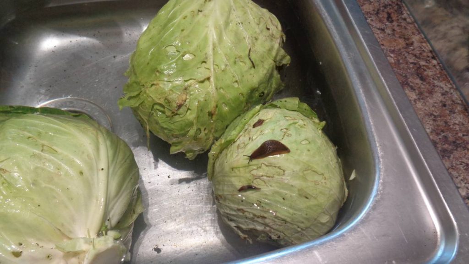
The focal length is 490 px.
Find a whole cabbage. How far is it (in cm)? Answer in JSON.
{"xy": [277, 174], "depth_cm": 50.8}
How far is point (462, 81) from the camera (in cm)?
61.1
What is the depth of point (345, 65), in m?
0.586
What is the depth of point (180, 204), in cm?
65.7
